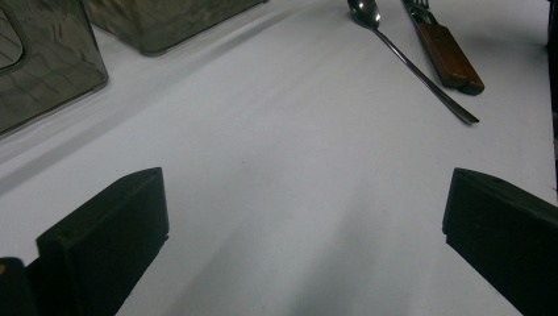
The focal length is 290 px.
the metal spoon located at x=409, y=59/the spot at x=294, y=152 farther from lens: the metal spoon located at x=409, y=59
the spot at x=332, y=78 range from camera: 216 mm
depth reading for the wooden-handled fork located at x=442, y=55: 238 mm
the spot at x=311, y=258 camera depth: 129 mm
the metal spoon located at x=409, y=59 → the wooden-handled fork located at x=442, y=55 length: 25 mm
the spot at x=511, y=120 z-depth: 217 mm
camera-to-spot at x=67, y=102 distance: 159 mm
